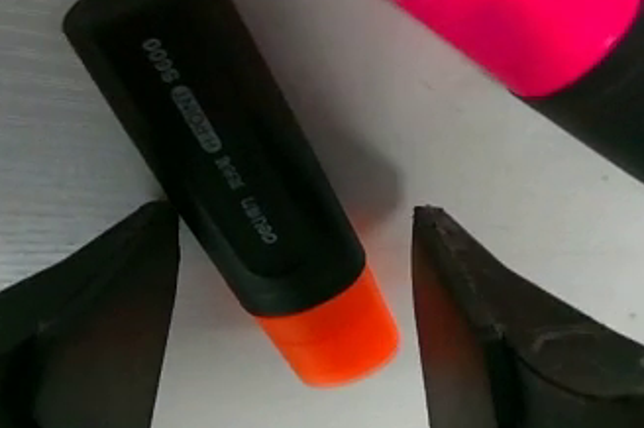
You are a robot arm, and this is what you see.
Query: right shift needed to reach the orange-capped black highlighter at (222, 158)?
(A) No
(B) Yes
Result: (A)
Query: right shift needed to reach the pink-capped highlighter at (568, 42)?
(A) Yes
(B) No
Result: (A)
